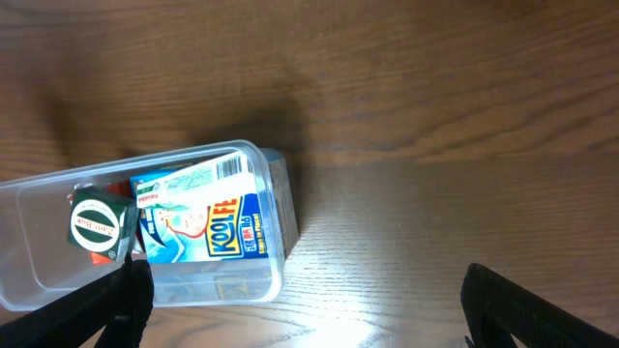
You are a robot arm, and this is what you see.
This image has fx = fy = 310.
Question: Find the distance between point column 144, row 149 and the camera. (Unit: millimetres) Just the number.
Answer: 373

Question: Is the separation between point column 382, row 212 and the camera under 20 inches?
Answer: yep

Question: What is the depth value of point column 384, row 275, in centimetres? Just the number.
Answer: 32.6

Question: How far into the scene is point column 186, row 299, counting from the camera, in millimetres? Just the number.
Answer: 316

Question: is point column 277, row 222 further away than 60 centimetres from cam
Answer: nope

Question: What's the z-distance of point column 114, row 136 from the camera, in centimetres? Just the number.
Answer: 38.1

